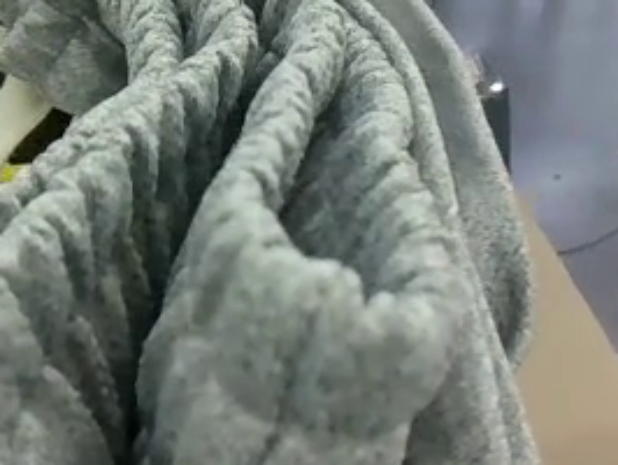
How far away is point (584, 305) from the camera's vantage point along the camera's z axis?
0.707 meters

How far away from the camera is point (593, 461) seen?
57.3 centimetres

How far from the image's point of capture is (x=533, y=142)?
266.4 centimetres

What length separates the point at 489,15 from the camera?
3.573 m

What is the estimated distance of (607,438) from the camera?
1.930 feet

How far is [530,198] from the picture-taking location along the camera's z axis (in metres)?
2.405

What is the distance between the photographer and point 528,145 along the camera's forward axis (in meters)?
2.646

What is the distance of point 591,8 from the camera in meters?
3.641
